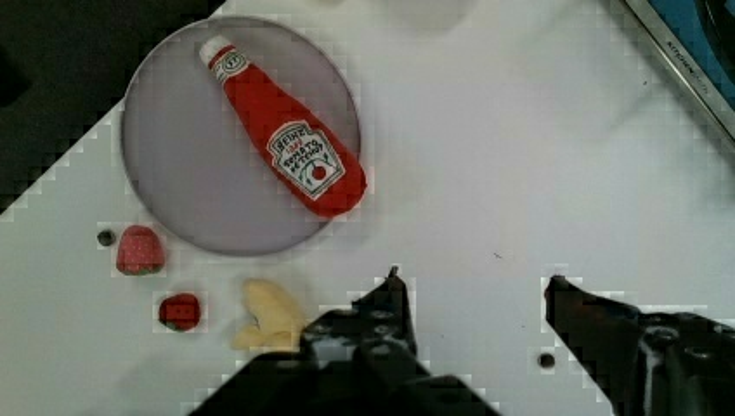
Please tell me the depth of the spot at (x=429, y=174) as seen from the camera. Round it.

About 57 cm.

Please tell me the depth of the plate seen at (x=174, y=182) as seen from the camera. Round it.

About 55 cm.

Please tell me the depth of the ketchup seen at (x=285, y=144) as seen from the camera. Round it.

About 50 cm.

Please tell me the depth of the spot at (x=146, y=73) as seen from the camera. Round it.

About 55 cm.

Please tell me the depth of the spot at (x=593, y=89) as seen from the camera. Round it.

About 58 cm.

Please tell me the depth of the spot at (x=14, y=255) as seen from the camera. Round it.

About 56 cm.

